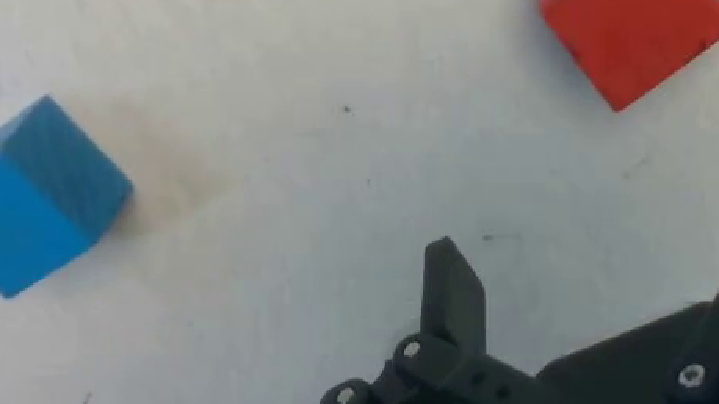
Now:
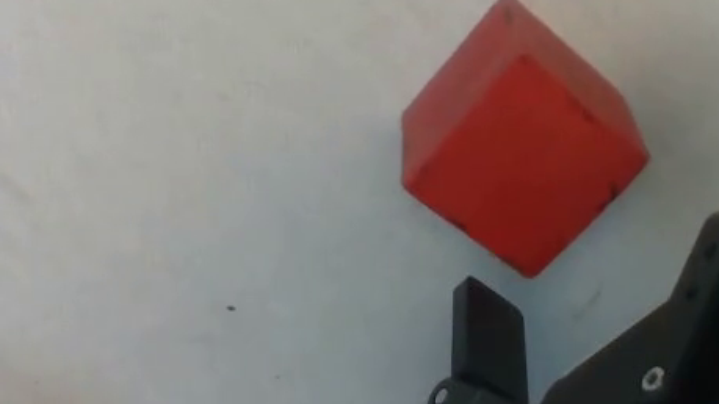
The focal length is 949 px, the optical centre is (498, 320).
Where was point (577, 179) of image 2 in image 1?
[674, 31]
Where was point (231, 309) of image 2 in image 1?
[346, 110]
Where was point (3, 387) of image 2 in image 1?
[136, 143]
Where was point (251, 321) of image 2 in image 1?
[359, 126]
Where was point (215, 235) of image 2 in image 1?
[350, 41]
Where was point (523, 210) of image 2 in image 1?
[626, 50]
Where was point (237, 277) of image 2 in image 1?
[358, 83]
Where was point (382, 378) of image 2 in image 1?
[454, 200]
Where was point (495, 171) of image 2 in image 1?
[614, 11]
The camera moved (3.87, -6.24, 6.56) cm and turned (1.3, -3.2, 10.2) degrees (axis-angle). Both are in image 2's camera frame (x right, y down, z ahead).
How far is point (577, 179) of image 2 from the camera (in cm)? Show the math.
Same point in image 1: (674, 31)
Lens distortion: small
With the camera's turn undone = (674, 31) rotated by (-1.3, 3.2, -10.2) degrees = (675, 20)
Shift in y = 20 - 179 = -159 px
Pixels from centre = 20 - 320 = -300 px
Depth = (focal length · move down - pixels from centre · move ahead) / shift = (949 · (-6.24) - (-300) · 6.56) / (-159) = (-5921.76 - (-1968)) / (-159) = -3953.76 / (-159) = 24.9 cm
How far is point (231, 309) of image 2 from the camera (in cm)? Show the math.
Same point in image 1: (346, 110)
Lens distortion: small
With the camera's turn undone = (346, 110) rotated by (-1.3, 3.2, -10.2) degrees = (368, 159)
Shift in y = 159 - 309 = -150 px
Pixels from centre = 159 - 320 = -161 px
Depth = (focal length · move down - pixels from centre · move ahead) / shift = (949 · (-6.24) - (-161) · 6.56) / (-150) = (-5921.76 - (-1056.16)) / (-150) = -4865.6 / (-150) = 32.4 cm
